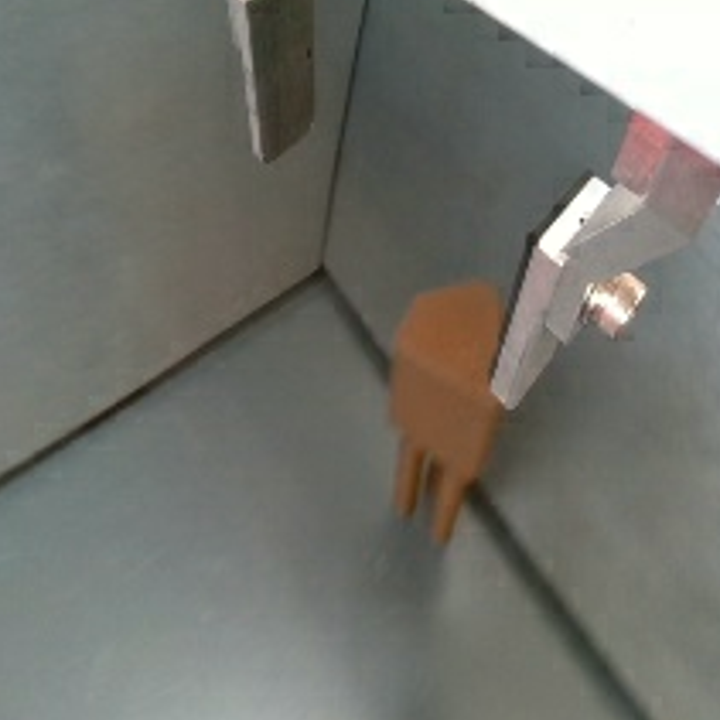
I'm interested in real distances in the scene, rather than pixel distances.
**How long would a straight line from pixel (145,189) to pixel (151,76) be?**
The straight-line distance between pixel (145,189) and pixel (151,76) is 4.5 cm.

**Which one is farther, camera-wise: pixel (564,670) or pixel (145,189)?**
Comparing pixel (564,670) with pixel (145,189), the object at greater depth is pixel (145,189).

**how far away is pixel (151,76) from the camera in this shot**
From the viewpoint of this photo, pixel (151,76) is 27.6 cm away.

